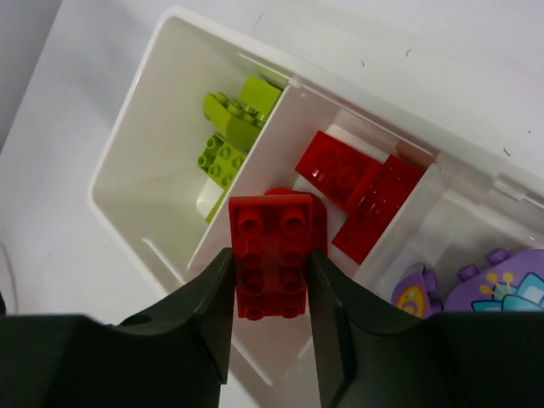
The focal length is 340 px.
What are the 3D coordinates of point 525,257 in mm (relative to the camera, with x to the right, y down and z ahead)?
(112, 22, 149)

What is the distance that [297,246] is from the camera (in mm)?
130

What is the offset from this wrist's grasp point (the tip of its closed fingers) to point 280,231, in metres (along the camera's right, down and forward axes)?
(0.004, -0.013, -0.021)

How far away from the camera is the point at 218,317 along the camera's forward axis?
7.5 centimetres

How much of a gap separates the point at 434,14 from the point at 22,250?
561 mm

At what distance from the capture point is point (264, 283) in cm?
13.7

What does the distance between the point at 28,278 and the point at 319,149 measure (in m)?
0.46

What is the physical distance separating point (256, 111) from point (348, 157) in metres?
0.08

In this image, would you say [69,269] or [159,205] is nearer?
[159,205]

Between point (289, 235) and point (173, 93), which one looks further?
point (173, 93)

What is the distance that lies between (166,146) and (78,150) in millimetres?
234

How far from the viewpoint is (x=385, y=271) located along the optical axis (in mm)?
206

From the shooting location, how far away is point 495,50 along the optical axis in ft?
0.62

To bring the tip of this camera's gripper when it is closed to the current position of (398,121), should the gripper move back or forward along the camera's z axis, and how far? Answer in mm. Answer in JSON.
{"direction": "back", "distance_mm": 25}

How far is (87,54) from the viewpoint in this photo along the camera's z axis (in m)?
0.41

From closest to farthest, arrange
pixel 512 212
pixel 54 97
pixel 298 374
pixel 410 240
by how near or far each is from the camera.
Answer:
pixel 512 212 < pixel 298 374 < pixel 410 240 < pixel 54 97

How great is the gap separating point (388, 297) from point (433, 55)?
15.2 cm

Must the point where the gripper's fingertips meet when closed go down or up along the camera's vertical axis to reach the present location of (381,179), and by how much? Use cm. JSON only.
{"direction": "up", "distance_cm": 3.8}

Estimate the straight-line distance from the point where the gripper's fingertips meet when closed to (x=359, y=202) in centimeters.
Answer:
6.8

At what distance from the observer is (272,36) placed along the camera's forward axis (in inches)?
10.56

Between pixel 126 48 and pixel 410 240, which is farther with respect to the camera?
pixel 126 48

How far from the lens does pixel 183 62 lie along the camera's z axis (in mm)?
217

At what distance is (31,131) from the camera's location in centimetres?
47.9

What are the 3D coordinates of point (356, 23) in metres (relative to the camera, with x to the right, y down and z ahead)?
(0.055, -0.129, 0.232)

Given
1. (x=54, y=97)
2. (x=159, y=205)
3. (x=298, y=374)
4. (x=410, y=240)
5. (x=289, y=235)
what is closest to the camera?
(x=289, y=235)

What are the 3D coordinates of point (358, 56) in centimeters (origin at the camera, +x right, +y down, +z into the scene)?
(5.5, -10.5, 23.0)

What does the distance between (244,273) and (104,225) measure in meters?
0.12
